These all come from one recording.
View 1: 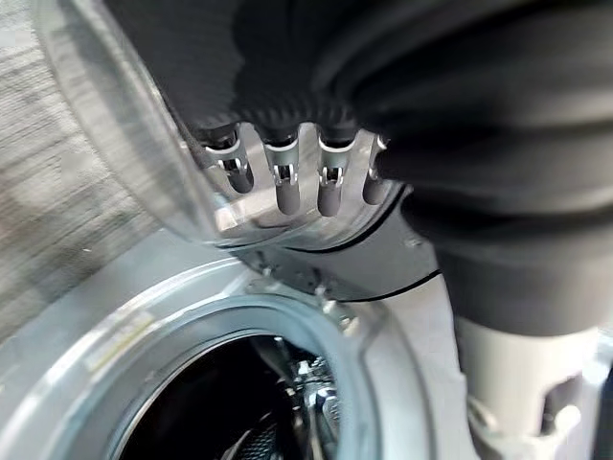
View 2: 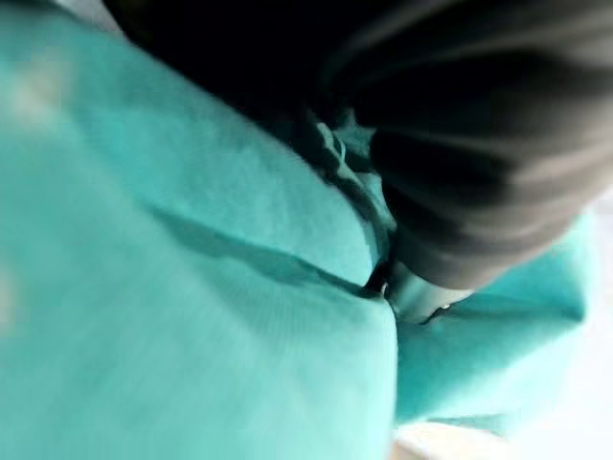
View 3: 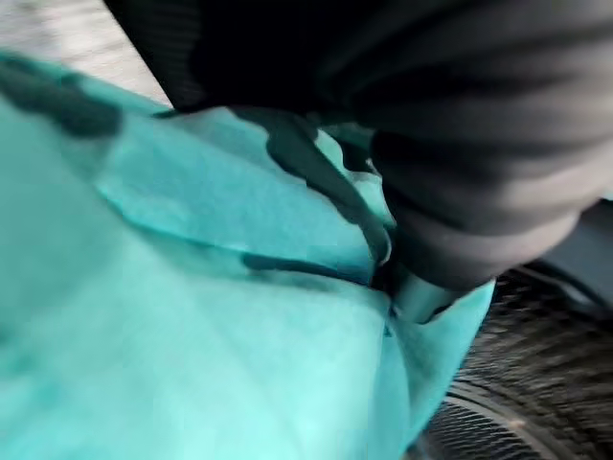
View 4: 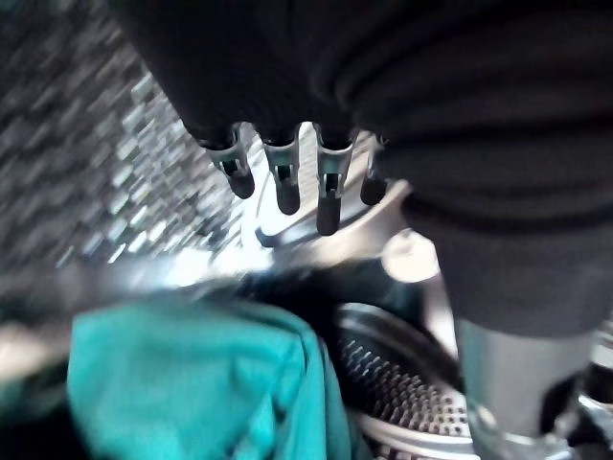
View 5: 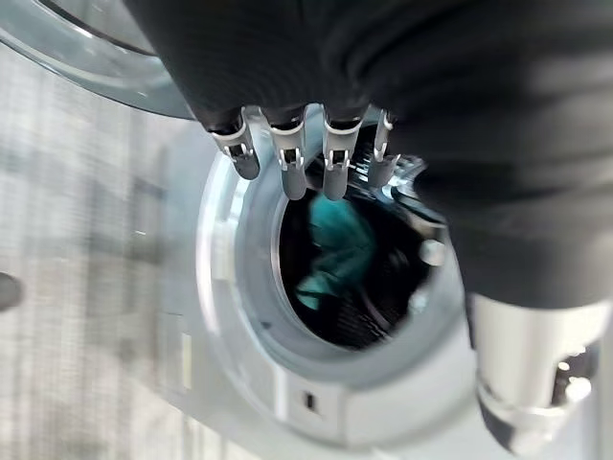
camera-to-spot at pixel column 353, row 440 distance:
0.305 m
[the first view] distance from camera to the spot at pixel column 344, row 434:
0.263 m
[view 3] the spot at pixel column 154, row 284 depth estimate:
0.072 m
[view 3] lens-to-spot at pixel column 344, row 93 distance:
0.069 m
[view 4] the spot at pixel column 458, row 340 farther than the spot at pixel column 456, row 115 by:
0.044 m
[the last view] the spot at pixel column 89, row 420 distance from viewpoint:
0.514 m
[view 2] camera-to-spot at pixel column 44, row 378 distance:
0.027 m
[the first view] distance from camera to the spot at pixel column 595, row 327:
0.066 m
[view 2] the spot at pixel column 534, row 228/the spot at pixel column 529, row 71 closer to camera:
the spot at pixel column 529, row 71
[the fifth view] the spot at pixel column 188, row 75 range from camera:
0.076 m
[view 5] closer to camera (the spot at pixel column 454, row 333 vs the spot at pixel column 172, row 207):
the spot at pixel column 454, row 333
